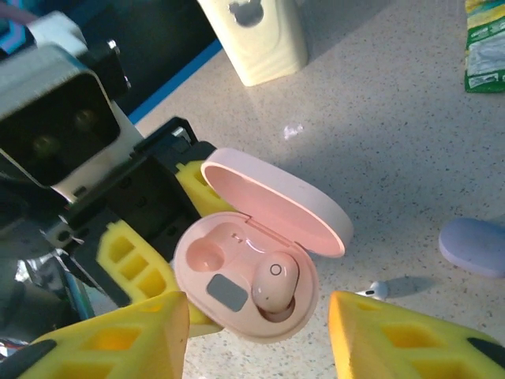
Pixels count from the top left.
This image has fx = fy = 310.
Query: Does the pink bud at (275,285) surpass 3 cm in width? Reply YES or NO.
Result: NO
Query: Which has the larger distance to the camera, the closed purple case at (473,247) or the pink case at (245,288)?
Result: The closed purple case is deeper.
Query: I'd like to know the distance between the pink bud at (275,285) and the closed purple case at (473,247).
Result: About 22.0 cm.
